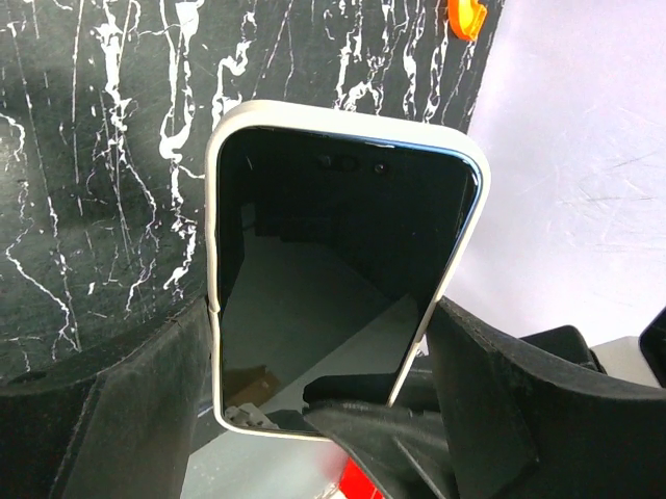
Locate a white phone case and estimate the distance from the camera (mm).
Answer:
(212, 208), 112 mm

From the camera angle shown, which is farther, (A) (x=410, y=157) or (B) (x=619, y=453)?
(A) (x=410, y=157)

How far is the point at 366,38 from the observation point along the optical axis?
350 millimetres

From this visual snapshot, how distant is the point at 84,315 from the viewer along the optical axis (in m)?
0.273

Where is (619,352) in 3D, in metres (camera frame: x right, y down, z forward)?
(0.131, 0.045, 0.180)

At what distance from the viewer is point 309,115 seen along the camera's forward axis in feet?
0.323

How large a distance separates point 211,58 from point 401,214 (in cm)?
20.8

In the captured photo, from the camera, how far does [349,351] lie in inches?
5.91

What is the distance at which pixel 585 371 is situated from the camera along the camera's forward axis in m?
0.079

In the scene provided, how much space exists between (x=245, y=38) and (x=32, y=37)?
123 mm

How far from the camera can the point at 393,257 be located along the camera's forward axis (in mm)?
123

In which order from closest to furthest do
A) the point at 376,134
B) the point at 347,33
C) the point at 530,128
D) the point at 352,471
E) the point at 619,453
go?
the point at 619,453, the point at 376,134, the point at 347,33, the point at 530,128, the point at 352,471

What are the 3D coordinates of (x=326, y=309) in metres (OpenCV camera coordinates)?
(0.000, 0.019, 0.137)

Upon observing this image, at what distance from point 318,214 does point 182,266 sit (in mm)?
229

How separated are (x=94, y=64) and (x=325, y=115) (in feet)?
0.595

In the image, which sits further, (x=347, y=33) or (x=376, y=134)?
(x=347, y=33)

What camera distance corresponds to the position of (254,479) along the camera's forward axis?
0.565 metres

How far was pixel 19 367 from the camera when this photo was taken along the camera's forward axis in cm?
25.6
